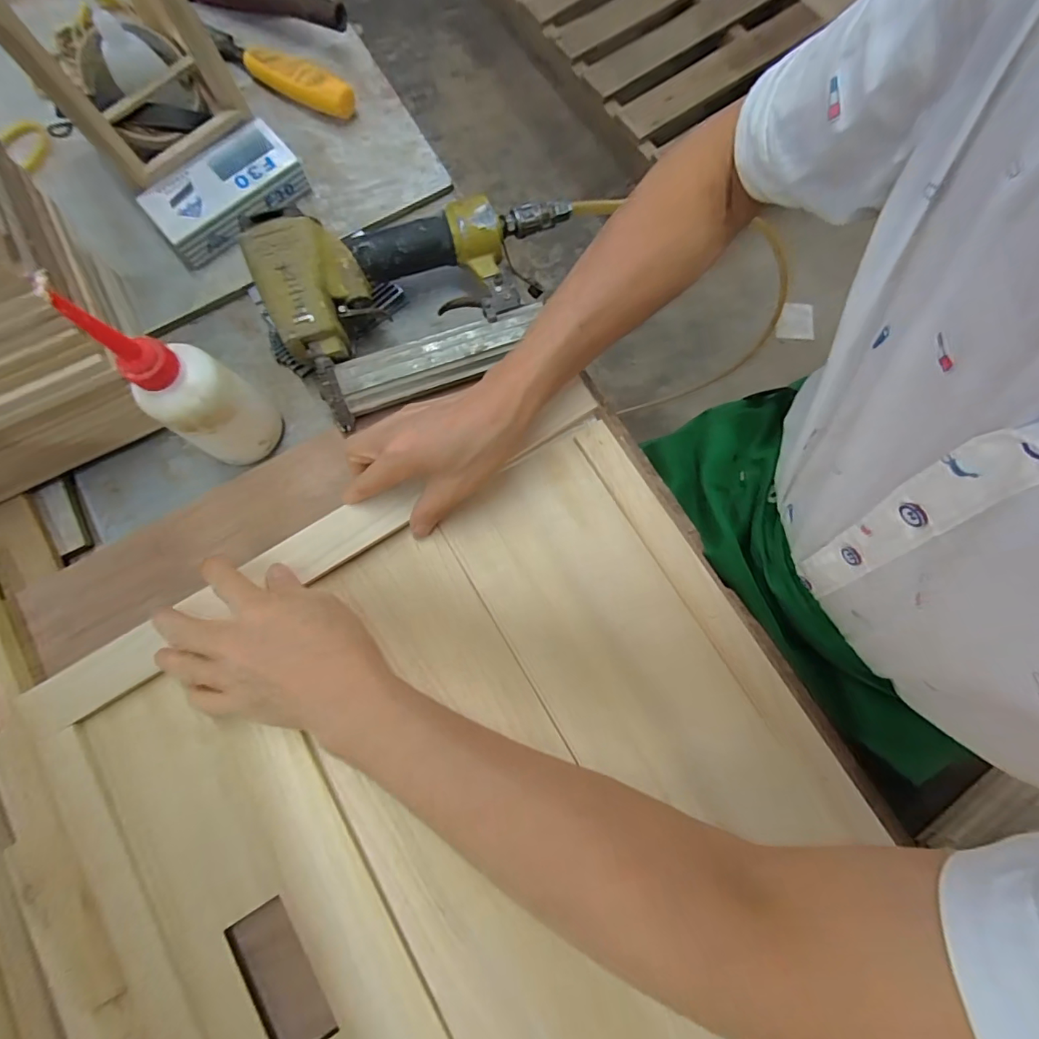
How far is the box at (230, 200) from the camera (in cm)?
41.6
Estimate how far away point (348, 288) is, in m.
0.347
